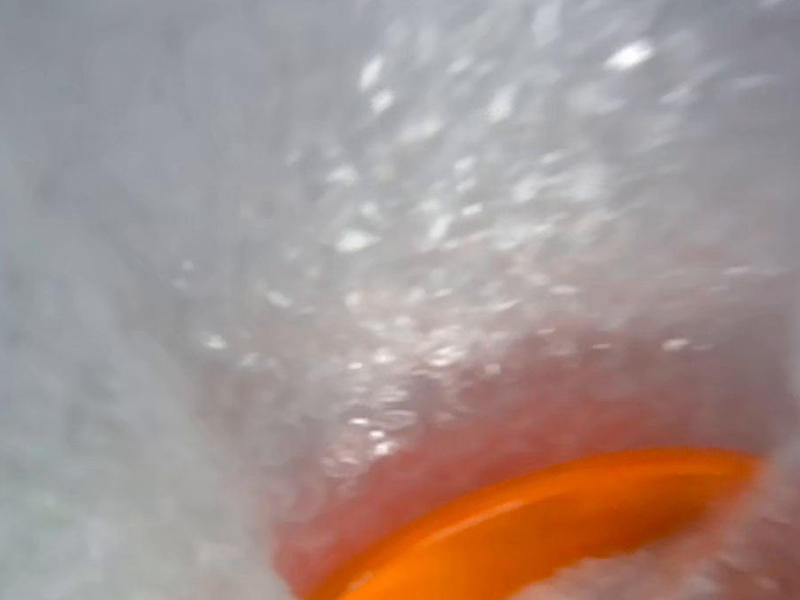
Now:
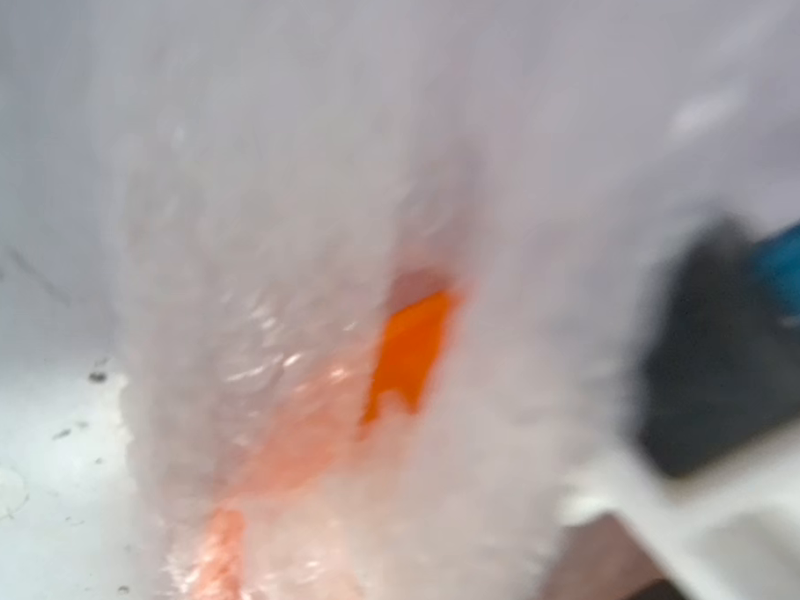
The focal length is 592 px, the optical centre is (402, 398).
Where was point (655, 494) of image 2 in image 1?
moved
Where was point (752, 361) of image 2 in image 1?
moved
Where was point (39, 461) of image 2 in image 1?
out of view
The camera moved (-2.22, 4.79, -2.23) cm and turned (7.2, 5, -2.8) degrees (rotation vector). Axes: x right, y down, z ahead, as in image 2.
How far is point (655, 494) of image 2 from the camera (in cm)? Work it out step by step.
Match in image 1: it moved, so can't triangulate
Depth by eye ≈ 8.6 cm
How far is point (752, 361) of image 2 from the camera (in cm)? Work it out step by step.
Match in image 1: it moved, so can't triangulate
Depth by eye ≈ 7.9 cm
